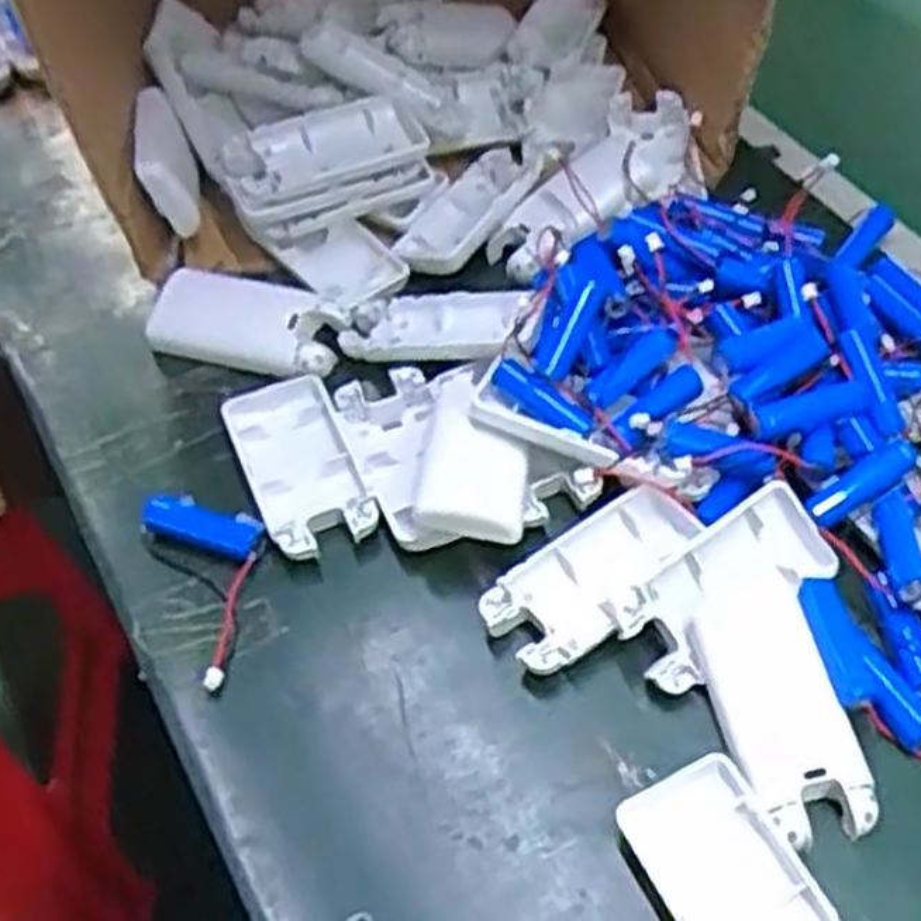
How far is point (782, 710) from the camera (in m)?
0.405
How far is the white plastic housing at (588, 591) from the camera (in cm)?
45.1
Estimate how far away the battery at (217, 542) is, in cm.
45.5
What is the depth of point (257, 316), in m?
0.535
